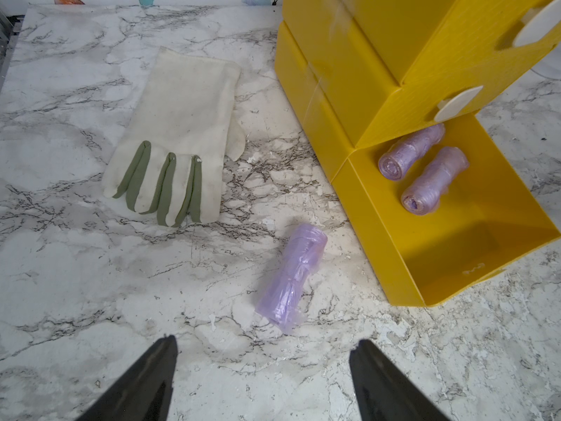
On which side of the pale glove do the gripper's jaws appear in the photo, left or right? right
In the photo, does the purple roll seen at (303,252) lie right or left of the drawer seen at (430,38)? left
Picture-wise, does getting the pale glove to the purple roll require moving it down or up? down
